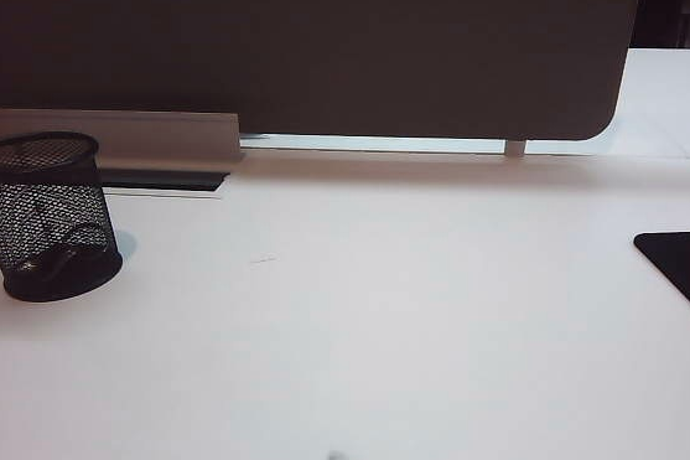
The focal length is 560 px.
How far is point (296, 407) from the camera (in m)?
0.32
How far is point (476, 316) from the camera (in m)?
0.39
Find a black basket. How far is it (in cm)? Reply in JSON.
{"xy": [37, 187], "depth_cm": 37.4}
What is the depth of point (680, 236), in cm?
48.9
